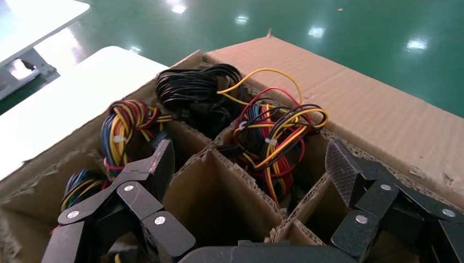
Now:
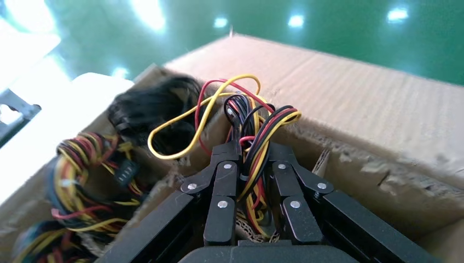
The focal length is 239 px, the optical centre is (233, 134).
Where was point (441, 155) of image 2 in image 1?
[446, 174]
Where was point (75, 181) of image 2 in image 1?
[124, 140]
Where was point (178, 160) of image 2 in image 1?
[213, 139]
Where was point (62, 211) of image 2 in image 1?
[111, 163]
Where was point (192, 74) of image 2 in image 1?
[235, 66]
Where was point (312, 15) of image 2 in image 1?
[334, 30]
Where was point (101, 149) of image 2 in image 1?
[144, 117]
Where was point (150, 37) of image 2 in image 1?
[172, 21]
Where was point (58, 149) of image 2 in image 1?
[112, 108]
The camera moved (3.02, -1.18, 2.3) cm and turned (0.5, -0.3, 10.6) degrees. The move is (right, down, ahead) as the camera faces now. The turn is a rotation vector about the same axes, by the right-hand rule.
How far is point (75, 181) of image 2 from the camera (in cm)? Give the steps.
In image 1: (124, 140)
Lens distortion: small
With the camera's turn undone = (124, 140) rotated by (-0.5, 0.3, -10.6) degrees = (129, 162)
Parallax in x = 129 - 75 = 54 px
Pixels from centre = 129 - 233 = -104 px
Depth = (focal length * move right - pixels from centre * move ahead) / parallax = (239 * 3.02 - (-104) * 2.3) / 54 = (721.78 - (-239.2)) / 54 = 960.98 / 54 = 17.8 cm
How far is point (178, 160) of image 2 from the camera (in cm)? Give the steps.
In image 1: (213, 139)
Lens distortion: small
With the camera's turn undone = (213, 139) rotated by (-0.5, 0.3, -10.6) degrees = (216, 145)
Parallax in x = 216 - 178 = 38 px
Pixels from centre = 216 - 233 = -17 px
Depth = (focal length * move right - pixels from centre * move ahead) / parallax = (239 * 3.02 - (-17) * 2.3) / 38 = (721.78 - (-39.1)) / 38 = 760.88 / 38 = 20.0 cm
